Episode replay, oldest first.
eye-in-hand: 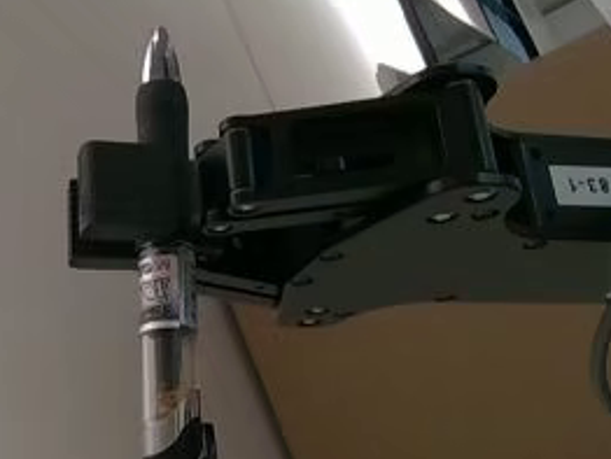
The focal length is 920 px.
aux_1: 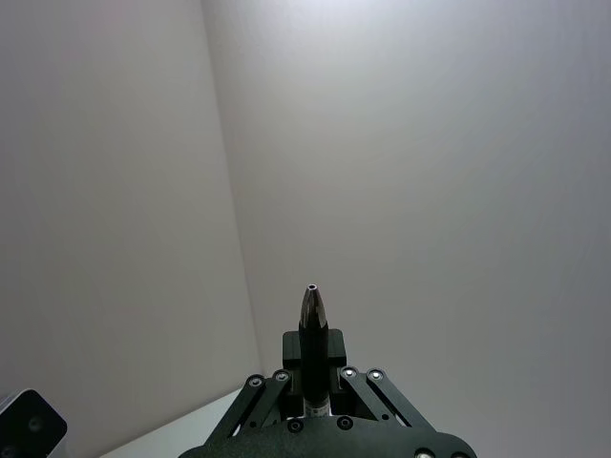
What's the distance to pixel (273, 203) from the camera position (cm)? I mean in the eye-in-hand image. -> 17.9 centimetres.
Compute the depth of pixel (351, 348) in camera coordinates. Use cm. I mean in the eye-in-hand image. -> 100.2 centimetres.
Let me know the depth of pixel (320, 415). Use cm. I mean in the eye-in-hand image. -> 101.7 centimetres.
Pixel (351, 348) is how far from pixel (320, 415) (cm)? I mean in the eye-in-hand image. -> 8.3 centimetres.
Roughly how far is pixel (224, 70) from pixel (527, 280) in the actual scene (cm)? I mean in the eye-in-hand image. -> 115.6 centimetres.
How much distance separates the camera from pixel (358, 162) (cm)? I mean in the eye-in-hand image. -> 18.2 centimetres.
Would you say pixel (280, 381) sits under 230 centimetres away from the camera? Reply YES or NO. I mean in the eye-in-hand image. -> YES.
